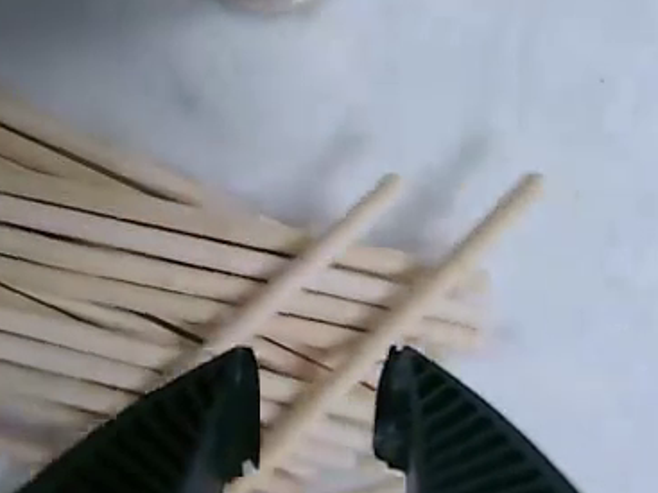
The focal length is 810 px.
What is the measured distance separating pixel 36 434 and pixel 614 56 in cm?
15.9

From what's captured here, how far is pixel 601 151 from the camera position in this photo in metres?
0.20

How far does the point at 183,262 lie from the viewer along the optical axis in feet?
0.57

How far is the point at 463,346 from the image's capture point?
7.63 inches

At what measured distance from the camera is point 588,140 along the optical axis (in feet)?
0.65

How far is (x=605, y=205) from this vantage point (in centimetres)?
20.1

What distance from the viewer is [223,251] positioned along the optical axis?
173 millimetres

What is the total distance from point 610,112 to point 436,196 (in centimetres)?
4.6

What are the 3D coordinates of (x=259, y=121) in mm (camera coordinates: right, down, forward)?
(-16, -29, 188)

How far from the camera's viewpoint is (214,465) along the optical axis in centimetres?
11.4

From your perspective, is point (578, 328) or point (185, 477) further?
point (578, 328)

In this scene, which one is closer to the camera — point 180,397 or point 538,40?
point 180,397

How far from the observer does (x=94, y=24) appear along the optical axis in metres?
0.18

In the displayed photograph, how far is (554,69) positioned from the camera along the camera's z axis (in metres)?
0.20

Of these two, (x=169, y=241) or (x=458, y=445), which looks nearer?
(x=458, y=445)

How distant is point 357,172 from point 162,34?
0.181 feet

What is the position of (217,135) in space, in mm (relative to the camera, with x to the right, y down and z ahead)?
(-26, -26, 187)

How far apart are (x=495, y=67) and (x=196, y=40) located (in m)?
0.07

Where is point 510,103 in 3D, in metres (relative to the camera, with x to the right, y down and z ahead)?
(0.043, -0.034, 0.195)

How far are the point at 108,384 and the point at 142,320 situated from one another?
1.6 cm

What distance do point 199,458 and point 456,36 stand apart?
12.3 cm
